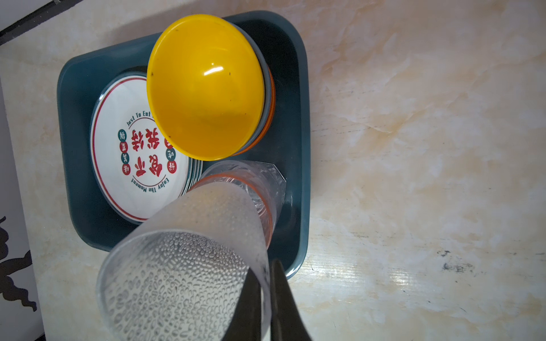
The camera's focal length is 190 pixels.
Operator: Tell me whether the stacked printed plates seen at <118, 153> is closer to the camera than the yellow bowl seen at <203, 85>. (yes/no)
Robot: No
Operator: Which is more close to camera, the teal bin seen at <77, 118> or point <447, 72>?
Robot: Point <447, 72>
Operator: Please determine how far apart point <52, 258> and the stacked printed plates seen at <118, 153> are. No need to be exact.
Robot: About 15 in
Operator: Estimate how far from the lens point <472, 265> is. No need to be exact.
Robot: About 8 in
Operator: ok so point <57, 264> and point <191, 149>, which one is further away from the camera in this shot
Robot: Point <57, 264>
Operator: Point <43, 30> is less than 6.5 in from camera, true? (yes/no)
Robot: No
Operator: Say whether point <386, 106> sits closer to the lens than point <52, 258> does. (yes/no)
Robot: Yes
